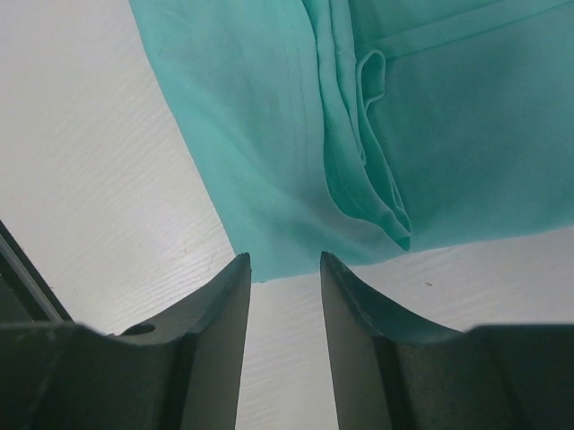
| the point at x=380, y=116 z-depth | 168 mm |
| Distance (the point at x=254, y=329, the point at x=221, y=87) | 153 mm |
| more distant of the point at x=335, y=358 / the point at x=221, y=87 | the point at x=221, y=87 |
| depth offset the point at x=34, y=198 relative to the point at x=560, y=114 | 101 mm |
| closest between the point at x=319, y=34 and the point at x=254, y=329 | the point at x=319, y=34 |
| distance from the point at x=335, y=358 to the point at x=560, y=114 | 139 mm |
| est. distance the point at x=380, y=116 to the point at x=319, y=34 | 47 mm |
